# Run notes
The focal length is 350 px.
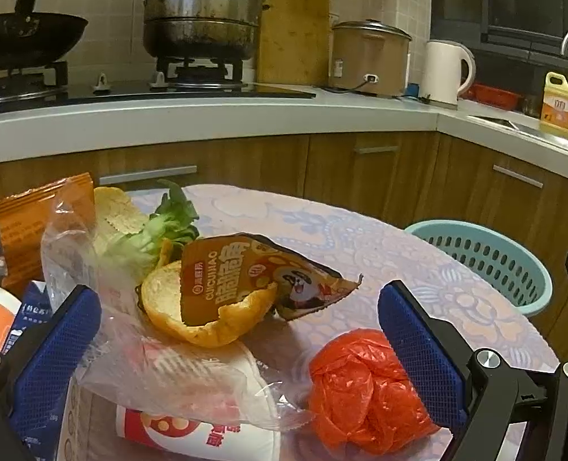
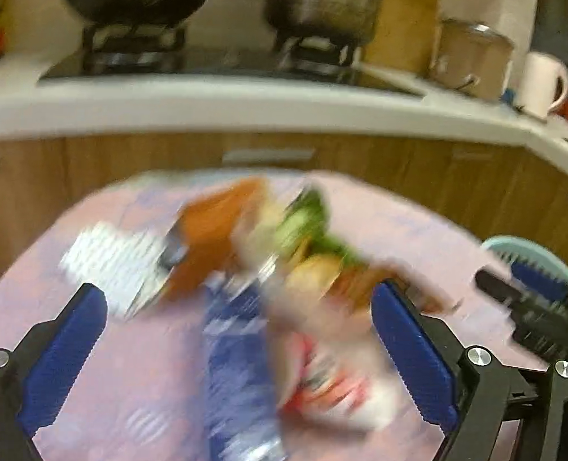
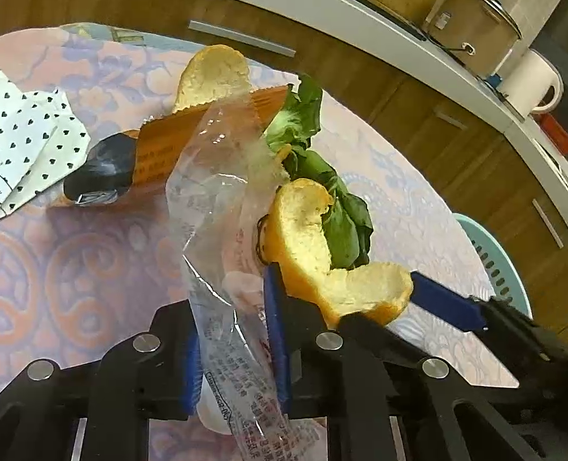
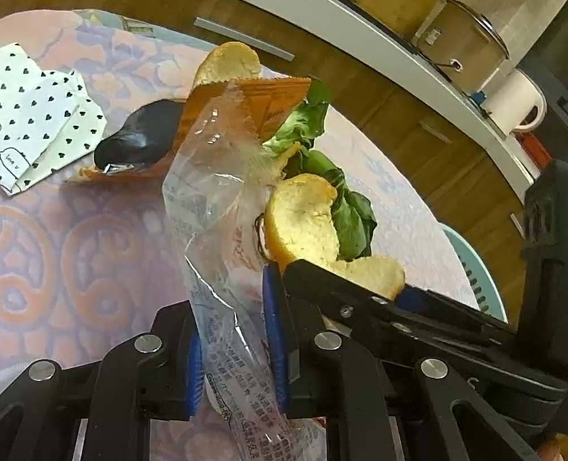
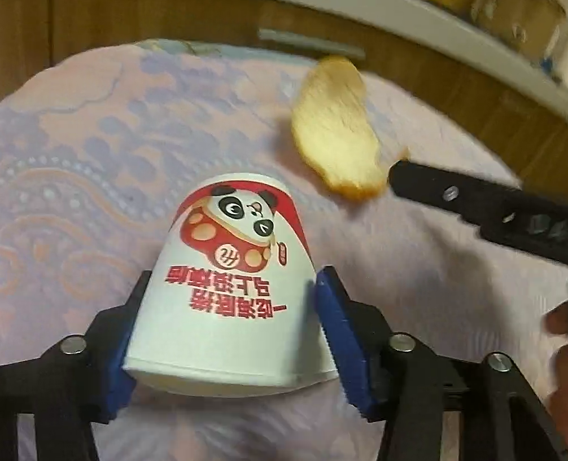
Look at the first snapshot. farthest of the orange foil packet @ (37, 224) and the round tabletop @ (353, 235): The round tabletop.
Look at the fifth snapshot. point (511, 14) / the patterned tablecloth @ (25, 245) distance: 114.9 centimeters.
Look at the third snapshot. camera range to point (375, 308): 15.0 centimeters.
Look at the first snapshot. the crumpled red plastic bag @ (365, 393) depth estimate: 14.6 centimeters.
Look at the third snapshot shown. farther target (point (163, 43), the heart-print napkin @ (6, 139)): Point (163, 43).
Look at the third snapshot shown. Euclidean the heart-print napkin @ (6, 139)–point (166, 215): 10.1 centimeters.
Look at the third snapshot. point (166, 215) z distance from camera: 18.5 centimeters.
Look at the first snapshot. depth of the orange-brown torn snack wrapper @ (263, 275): 20.0 centimeters.
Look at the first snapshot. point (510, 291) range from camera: 52.9 centimeters.
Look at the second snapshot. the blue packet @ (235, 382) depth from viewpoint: 17.1 centimeters.
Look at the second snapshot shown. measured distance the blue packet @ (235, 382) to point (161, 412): 7.1 centimeters.
